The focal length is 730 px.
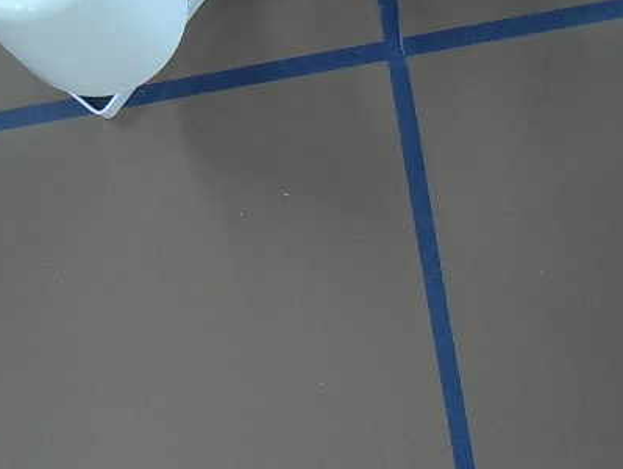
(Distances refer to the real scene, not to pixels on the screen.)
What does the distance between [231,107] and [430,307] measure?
0.479 feet

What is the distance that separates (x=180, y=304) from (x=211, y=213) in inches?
1.98

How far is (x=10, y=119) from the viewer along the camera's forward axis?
38.3cm

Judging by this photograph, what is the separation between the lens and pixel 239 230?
0.379m

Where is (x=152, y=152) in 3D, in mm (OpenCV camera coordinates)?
(-83, -43, 380)

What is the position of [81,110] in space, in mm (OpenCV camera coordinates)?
(-120, -65, 381)

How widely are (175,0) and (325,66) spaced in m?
0.117

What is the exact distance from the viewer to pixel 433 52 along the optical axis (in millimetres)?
377

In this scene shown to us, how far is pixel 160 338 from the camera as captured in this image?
38.0cm

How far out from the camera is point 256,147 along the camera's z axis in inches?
14.92

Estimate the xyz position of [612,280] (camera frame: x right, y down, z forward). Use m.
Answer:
(0.154, 0.024, 0.374)

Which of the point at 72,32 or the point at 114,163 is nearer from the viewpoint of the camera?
the point at 72,32

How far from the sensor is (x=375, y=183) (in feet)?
1.237

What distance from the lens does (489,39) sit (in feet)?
1.233

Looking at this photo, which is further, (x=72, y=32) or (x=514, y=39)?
(x=514, y=39)

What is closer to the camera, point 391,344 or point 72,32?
point 72,32

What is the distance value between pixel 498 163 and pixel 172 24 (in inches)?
7.20

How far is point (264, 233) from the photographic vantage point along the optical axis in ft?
1.242

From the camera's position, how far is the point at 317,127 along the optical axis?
1.240 feet

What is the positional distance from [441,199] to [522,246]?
48 mm

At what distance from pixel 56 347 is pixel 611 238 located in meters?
0.294
